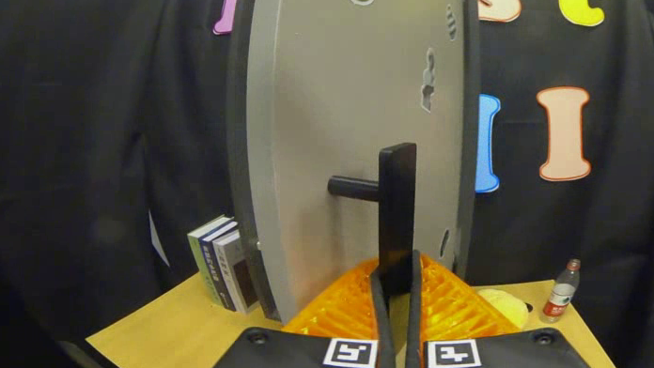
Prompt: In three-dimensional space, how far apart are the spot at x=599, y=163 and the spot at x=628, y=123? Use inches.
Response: 4.4 inches

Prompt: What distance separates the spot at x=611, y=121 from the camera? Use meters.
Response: 0.367 meters

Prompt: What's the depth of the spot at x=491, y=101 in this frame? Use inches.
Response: 16.8 inches

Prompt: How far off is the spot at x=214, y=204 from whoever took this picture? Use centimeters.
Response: 63.3 centimeters

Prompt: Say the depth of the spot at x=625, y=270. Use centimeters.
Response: 41.2 centimeters

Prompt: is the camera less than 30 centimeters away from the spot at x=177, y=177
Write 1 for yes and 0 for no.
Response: 0

